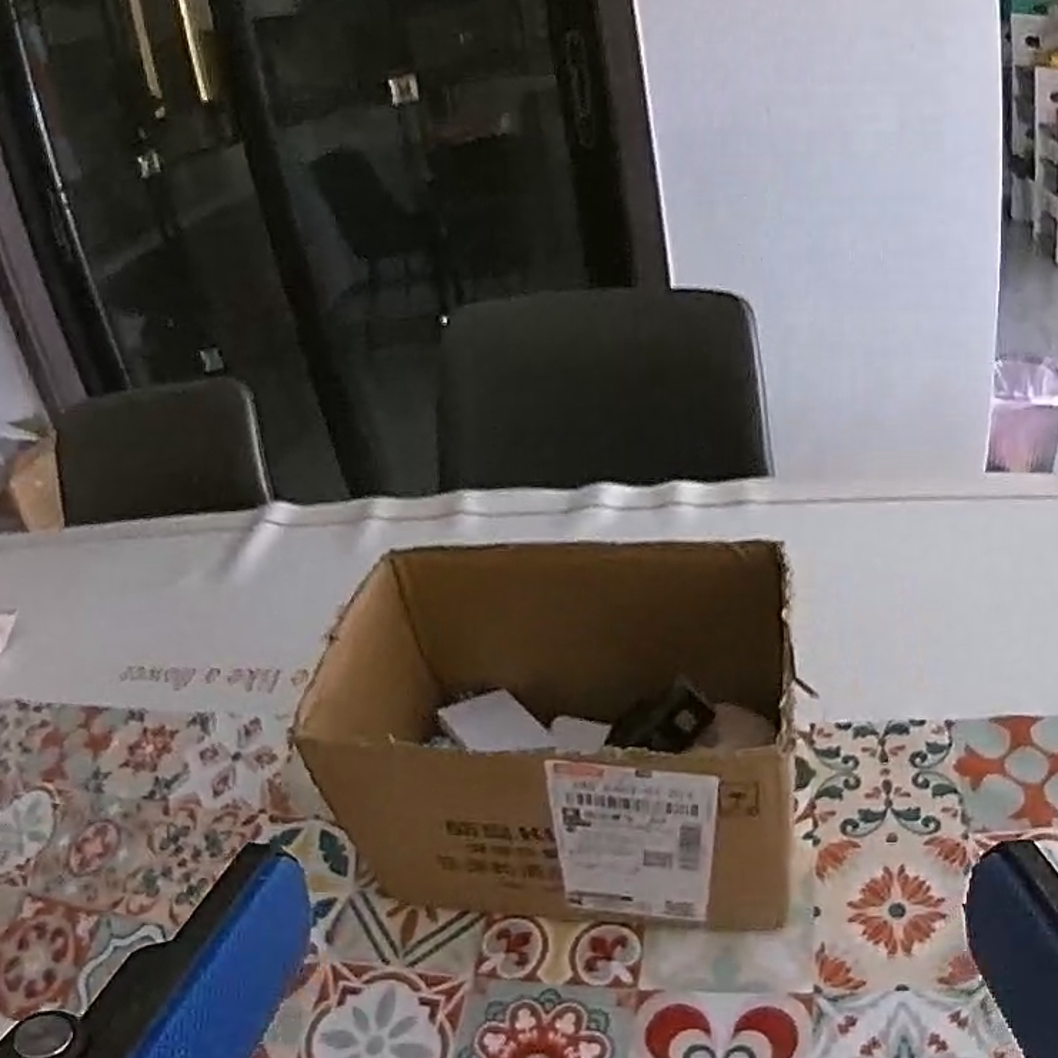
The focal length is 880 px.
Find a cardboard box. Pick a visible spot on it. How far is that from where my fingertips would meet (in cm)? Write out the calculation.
Where the fingertips would meet: at (644, 854), depth ≈ 12.9 cm
Cardboard box: at (580, 628), depth ≈ 50.9 cm
Ahead = object depth − fingertip depth = 50.9 − 12.9 = 38.0 cm
Right of the fingertips ≈ -3.4 cm
Down from the fingertips ≈ -2.6 cm
Distance = √(ahead² + right² + down²) = √(38.0² + (-3.4)² + (-2.6)²) = 38.2 cm
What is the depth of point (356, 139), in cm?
146.1
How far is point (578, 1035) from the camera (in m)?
0.411
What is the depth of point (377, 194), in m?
1.535
